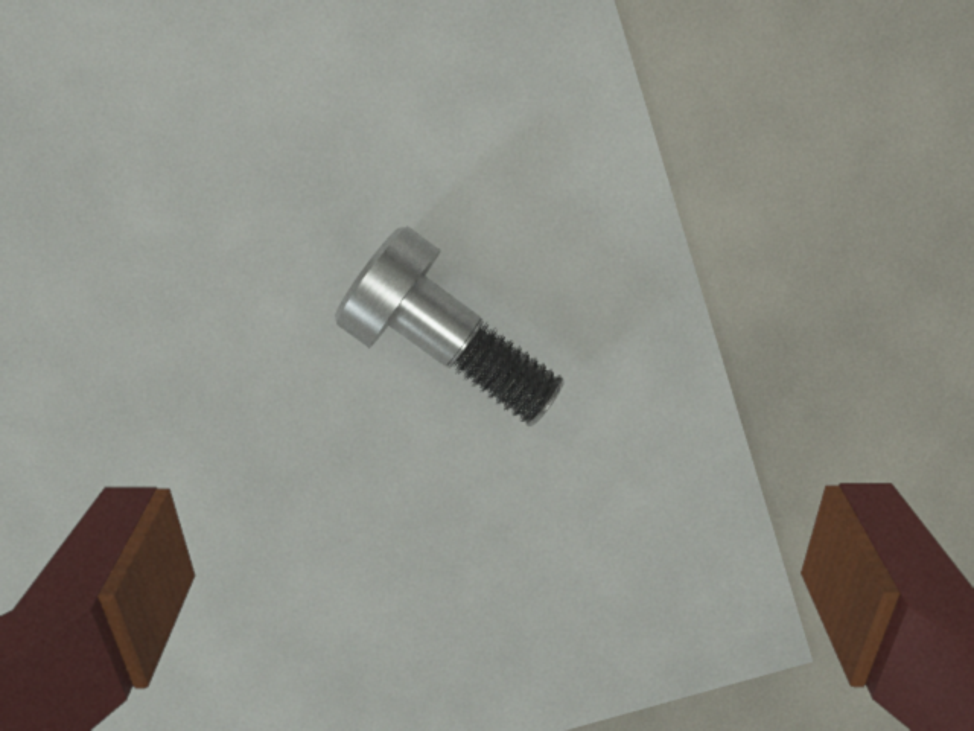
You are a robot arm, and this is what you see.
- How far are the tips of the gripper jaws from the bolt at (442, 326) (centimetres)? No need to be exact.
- Around 12 cm
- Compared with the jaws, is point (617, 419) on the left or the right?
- Right
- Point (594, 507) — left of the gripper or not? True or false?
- False
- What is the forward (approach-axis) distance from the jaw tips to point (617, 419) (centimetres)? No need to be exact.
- Around 13 cm
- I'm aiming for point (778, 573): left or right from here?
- Right
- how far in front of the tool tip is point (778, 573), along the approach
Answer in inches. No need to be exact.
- Around 4 in
